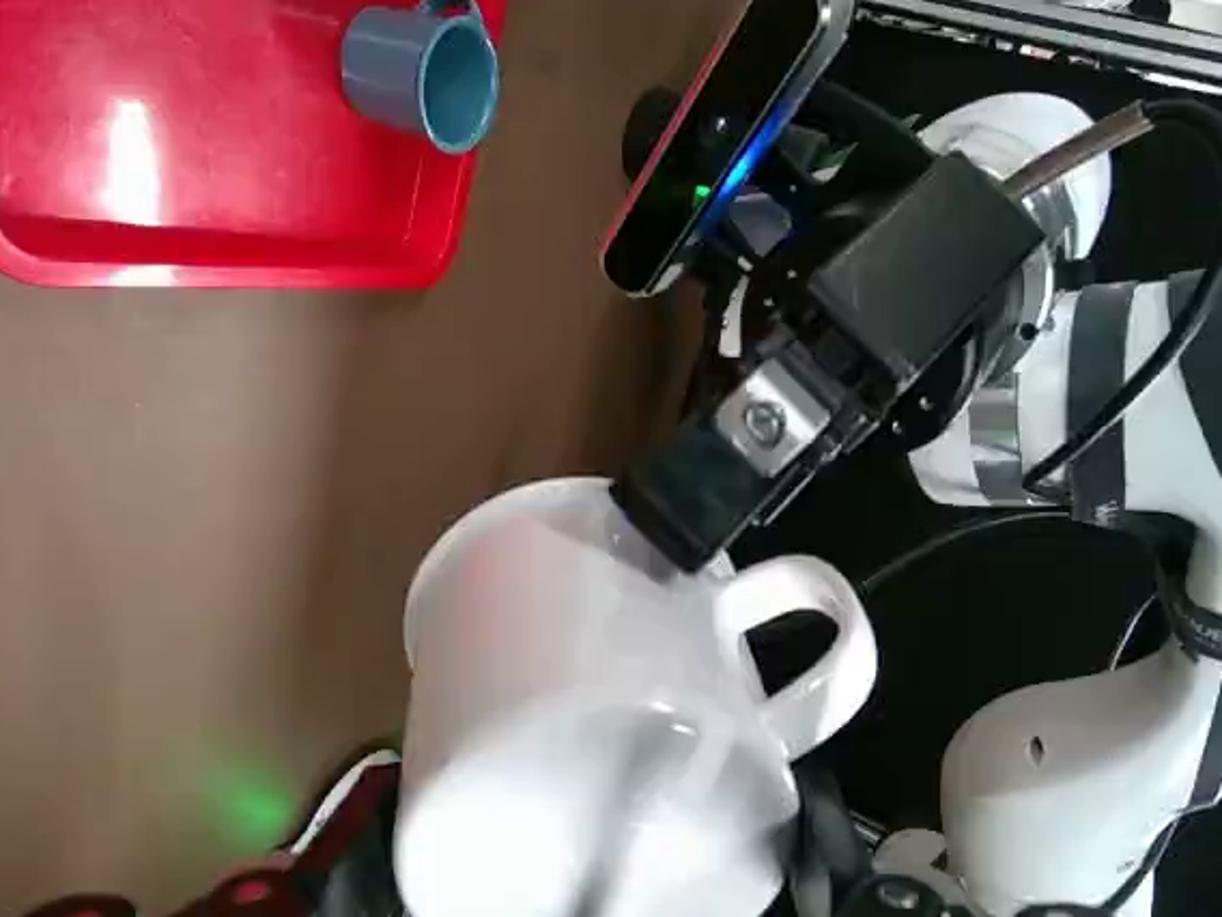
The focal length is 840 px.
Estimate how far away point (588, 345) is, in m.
0.942
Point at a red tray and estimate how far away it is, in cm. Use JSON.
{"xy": [153, 140], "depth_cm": 41.8}
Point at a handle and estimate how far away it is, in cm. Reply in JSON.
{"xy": [822, 700], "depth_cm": 14.0}
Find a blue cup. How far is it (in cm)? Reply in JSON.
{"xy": [420, 69], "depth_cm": 47.8}
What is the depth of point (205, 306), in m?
0.483
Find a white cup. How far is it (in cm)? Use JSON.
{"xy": [597, 791], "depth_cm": 12.2}
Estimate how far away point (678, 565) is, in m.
0.148
